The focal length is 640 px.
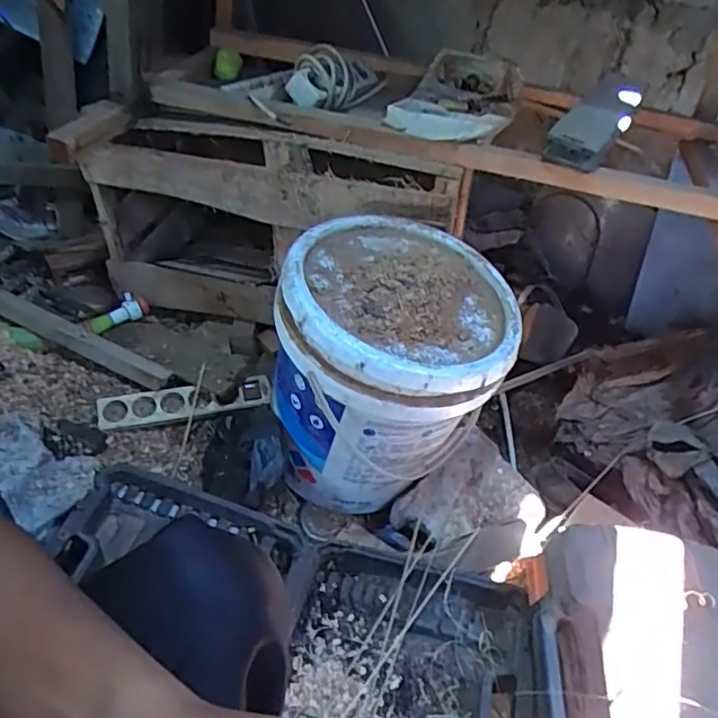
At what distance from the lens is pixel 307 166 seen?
903 millimetres

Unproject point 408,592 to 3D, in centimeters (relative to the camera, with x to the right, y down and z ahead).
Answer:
(6.1, 28.9, 78.9)

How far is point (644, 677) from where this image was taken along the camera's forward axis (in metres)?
0.636

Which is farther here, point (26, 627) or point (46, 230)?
point (46, 230)

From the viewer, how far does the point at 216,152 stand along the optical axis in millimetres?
919

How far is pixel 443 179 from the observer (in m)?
0.877

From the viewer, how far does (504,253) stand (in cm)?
145.0

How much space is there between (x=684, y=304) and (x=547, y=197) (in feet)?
1.222

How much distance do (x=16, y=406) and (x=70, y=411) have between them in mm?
74

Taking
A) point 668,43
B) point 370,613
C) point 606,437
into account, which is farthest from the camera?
point 668,43

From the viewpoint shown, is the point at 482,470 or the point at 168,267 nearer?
the point at 482,470

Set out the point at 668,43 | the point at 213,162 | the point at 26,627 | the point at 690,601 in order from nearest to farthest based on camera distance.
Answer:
the point at 26,627, the point at 690,601, the point at 213,162, the point at 668,43

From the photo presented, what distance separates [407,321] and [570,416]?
17.96 inches

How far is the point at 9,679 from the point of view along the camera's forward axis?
29.1 cm

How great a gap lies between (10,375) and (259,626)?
786 mm

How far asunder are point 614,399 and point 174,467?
729mm

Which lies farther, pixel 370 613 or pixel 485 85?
pixel 485 85

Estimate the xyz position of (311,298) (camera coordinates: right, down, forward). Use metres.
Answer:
(-0.053, -0.068, 0.716)

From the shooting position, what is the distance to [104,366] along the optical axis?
1.030 m

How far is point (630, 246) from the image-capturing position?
1.404 meters

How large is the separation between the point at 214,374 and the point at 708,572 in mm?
735

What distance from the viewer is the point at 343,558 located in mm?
819

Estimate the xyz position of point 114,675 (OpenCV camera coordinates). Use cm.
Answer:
(-10.2, 13.1, 26.3)
